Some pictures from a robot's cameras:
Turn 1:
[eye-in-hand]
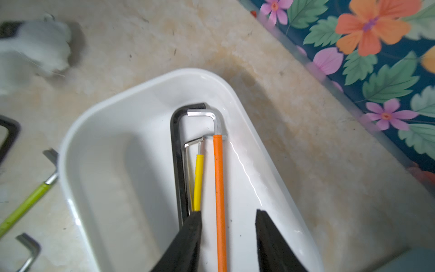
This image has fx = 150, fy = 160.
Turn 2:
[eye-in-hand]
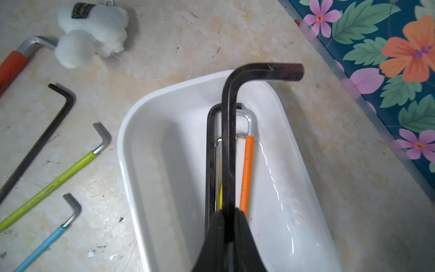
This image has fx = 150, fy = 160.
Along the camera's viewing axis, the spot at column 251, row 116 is 0.212 meters out.
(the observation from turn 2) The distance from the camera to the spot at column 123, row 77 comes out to 0.215 meters.
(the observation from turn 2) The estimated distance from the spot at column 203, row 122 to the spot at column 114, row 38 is 0.149 meters.
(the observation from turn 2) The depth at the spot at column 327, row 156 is 0.228 meters.
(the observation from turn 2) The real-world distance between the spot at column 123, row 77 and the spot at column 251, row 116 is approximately 0.186 meters.
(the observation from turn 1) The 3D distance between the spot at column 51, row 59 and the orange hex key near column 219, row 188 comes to 0.238 meters.
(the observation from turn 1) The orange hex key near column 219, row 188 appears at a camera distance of 0.184 meters.
